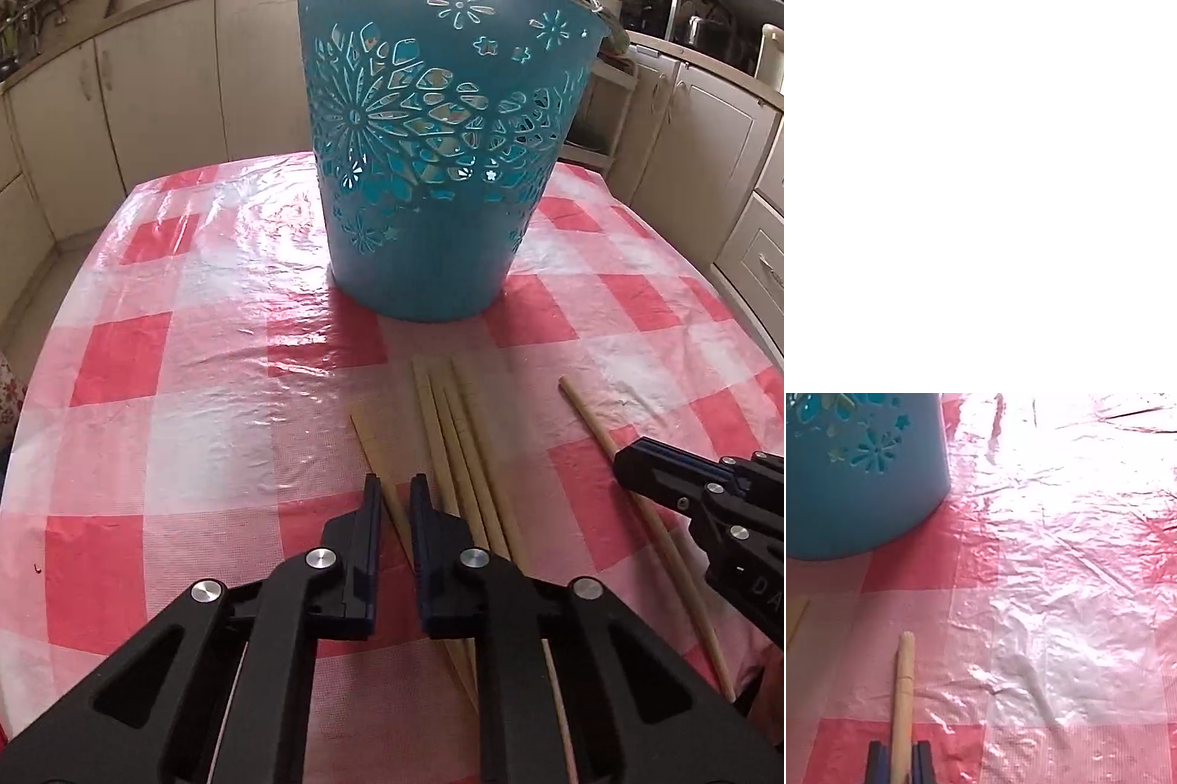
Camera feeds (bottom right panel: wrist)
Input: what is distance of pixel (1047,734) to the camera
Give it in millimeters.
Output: 128 mm
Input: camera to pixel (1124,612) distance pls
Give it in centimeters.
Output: 15.6 cm
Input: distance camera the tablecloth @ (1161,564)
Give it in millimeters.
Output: 169 mm
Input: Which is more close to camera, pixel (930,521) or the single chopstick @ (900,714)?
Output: the single chopstick @ (900,714)
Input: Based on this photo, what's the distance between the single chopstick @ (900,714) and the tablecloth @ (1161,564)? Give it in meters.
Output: 0.113 m
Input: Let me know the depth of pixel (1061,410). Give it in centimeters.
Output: 26.3 cm
